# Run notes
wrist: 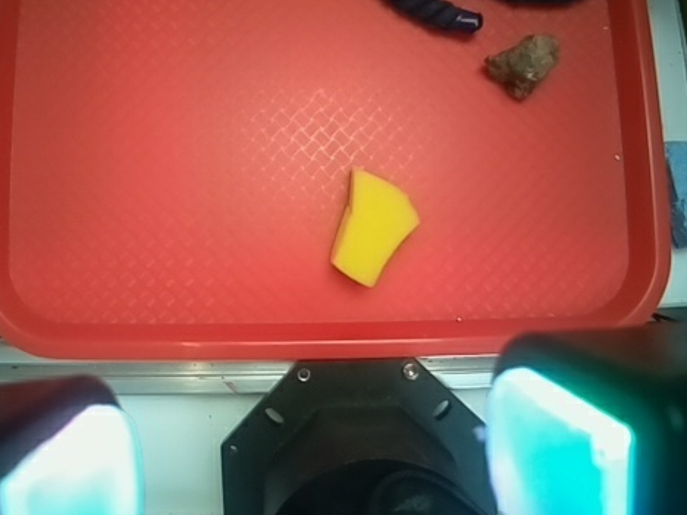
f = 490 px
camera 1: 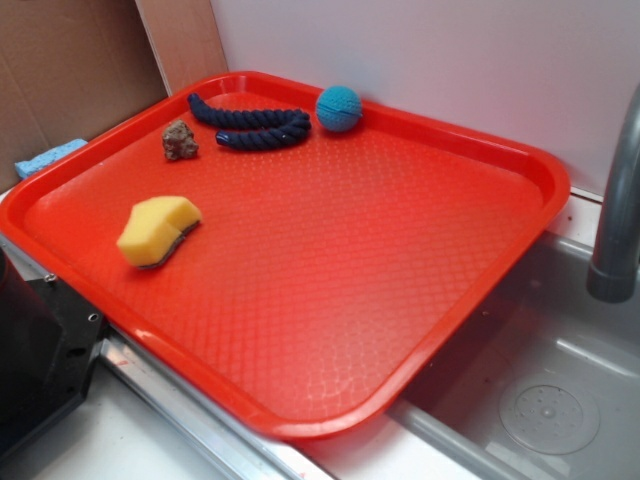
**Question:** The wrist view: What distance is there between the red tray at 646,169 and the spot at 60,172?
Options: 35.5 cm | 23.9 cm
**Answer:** 35.5 cm

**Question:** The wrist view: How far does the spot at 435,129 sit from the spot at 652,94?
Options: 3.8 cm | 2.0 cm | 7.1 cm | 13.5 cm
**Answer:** 13.5 cm

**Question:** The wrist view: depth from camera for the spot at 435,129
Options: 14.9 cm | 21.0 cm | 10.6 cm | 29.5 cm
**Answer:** 29.5 cm

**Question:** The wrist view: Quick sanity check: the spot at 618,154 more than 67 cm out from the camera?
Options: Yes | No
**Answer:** No

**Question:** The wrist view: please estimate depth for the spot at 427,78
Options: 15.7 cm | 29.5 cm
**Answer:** 29.5 cm

